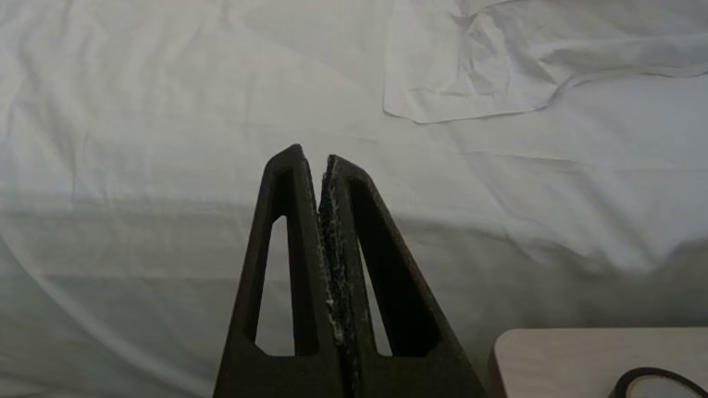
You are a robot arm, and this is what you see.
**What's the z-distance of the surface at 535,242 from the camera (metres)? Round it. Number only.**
0.42

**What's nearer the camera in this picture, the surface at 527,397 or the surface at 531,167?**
surface at 527,397

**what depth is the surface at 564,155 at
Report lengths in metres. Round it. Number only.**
0.43

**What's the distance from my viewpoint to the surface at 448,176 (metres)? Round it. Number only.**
0.41

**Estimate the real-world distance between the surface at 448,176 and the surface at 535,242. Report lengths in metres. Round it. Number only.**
0.07

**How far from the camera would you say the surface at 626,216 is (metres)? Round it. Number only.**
0.43

